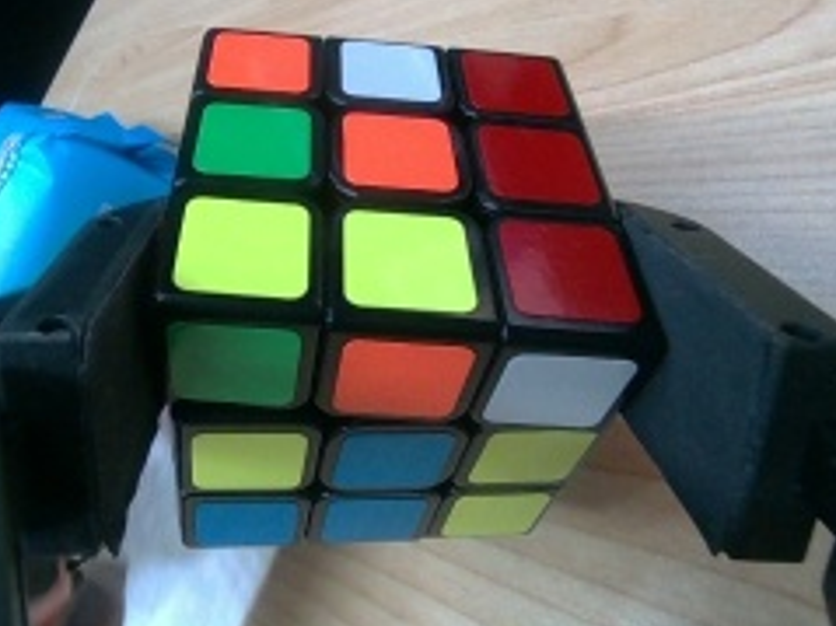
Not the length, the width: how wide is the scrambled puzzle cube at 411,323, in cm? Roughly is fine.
5
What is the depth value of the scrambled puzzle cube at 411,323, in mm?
76
